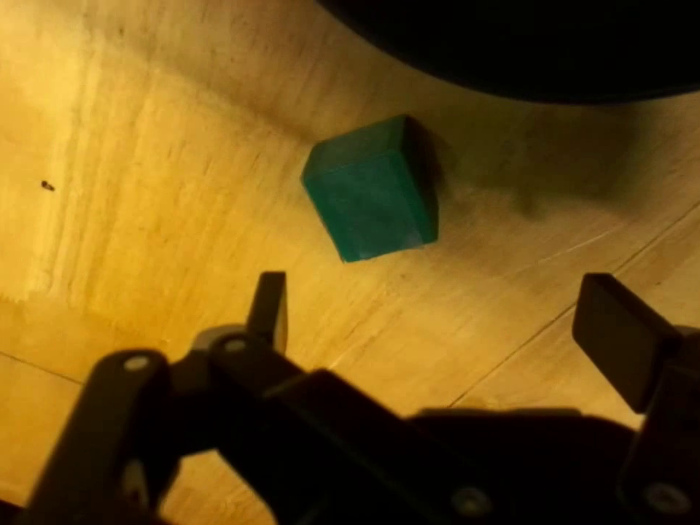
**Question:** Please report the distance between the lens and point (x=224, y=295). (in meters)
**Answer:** 0.270 meters

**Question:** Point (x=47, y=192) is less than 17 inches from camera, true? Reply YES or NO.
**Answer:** YES

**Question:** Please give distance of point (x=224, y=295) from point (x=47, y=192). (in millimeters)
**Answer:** 95 millimeters

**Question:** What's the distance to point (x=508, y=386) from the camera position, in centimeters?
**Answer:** 28.1 centimeters

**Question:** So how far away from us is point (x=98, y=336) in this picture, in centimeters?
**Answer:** 30.5 centimeters

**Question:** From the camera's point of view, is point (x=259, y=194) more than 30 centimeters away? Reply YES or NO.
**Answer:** NO

